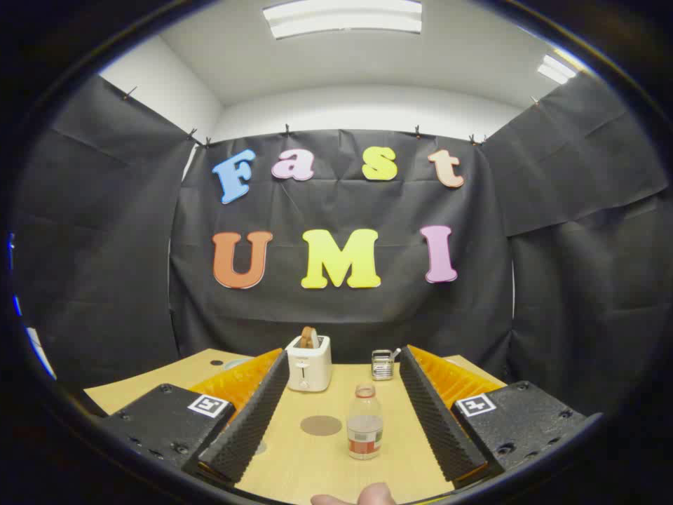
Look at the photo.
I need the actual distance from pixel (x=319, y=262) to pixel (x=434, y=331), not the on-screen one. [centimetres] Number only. 64.2
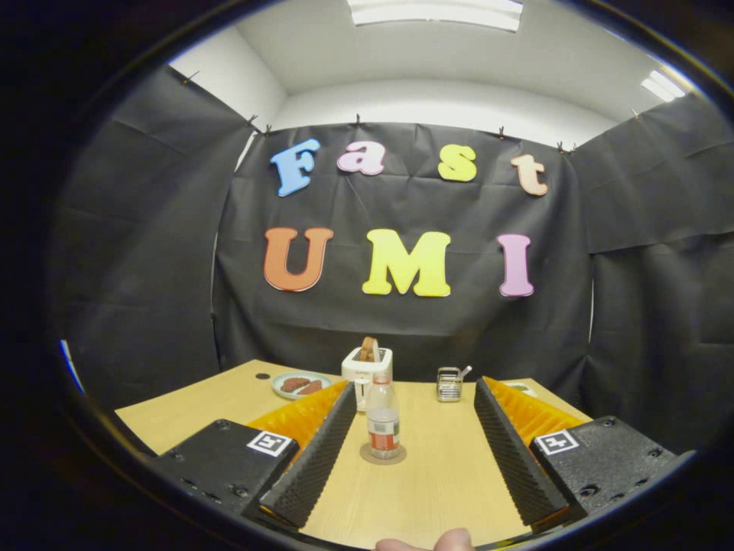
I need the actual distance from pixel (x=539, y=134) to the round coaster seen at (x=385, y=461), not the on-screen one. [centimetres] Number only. 194.8
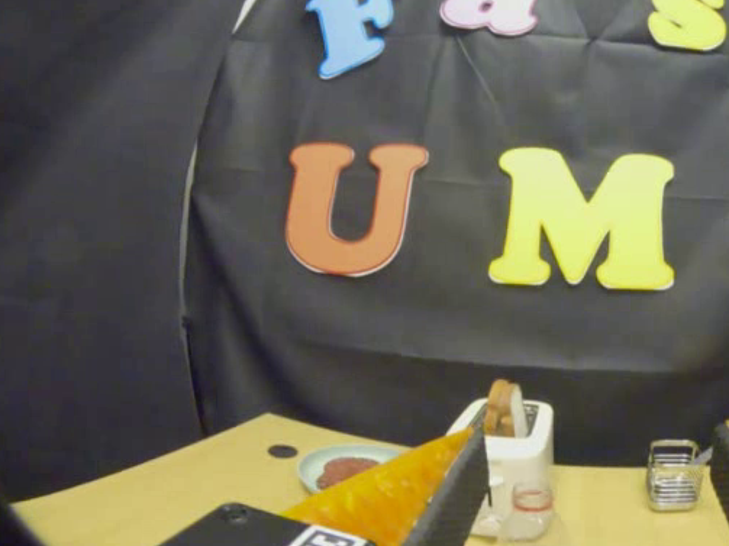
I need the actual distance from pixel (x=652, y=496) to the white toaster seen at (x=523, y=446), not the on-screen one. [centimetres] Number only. 22.4
